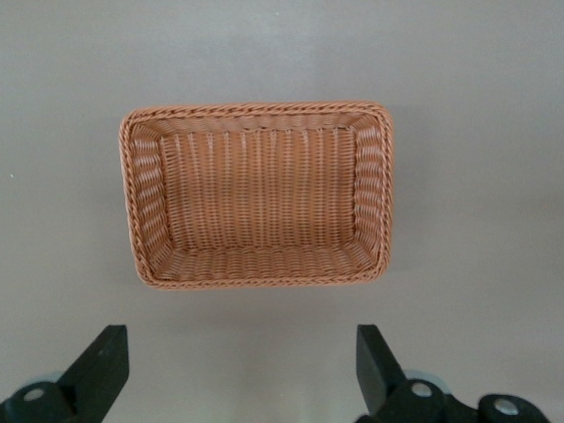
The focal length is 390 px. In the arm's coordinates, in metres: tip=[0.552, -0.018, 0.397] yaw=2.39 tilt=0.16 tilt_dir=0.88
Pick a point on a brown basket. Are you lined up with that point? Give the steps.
Brown basket: pixel (249, 194)
Spot straight below the gripper: (257, 162)
Gap right in the picture ~ -0.011 m
Gap up in the picture ~ -0.046 m
Picture right, in the arm's axes = (cos(yaw), sin(yaw)) = (cos(2.39), sin(2.39)) = (-0.731, 0.683)
Picture up, in the arm's axes = (-sin(yaw), cos(yaw)) = (-0.683, -0.731)
Move = gap right * picture right + gap up * picture up = -0.011 * (-0.731, 0.683) + (-0.046) * (-0.683, -0.731) = (0.039, 0.026) m
New position = tip + move = (0.552, -0.018) + (0.039, 0.026) = (0.591, 0.008) m
Distance to move = sqrt(0.039**2 + 0.026**2) = 0.047 m
Lined up (within 0.02 m)? 0.047 >= 0.02, so no
